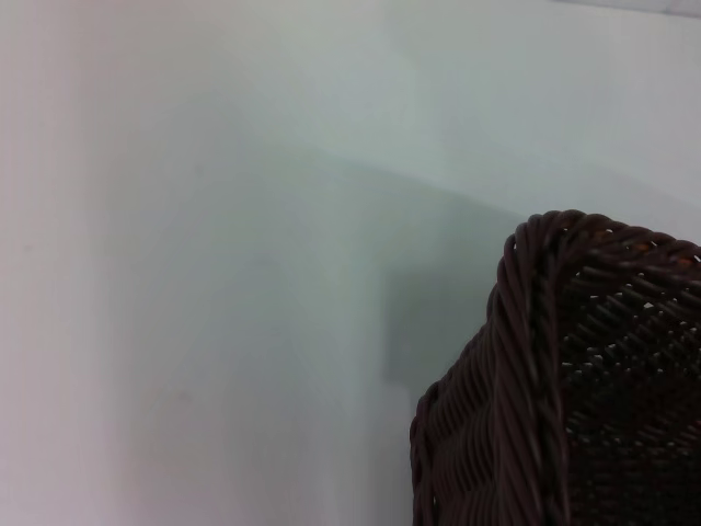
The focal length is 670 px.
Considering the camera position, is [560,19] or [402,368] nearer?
[402,368]

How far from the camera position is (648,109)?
0.45 metres

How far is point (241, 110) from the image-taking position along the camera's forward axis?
346 mm

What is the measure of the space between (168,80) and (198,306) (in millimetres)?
116

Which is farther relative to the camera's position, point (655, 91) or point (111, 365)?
point (655, 91)

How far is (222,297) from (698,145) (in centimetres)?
34.3

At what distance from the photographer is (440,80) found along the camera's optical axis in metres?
0.40

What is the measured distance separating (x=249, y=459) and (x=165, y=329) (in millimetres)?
68

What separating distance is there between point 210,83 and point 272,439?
0.592ft

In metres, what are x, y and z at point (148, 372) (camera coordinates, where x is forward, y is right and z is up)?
(0.291, -0.084, -0.046)

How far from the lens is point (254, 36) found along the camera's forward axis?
360 mm

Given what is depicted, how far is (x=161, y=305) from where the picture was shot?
301 mm

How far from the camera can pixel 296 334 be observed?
1.036ft

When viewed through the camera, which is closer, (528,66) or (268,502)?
(268,502)

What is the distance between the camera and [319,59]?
14.69 inches

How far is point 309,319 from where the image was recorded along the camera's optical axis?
1.051 ft

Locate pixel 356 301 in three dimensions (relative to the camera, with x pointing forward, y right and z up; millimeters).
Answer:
(331, 7, -18)
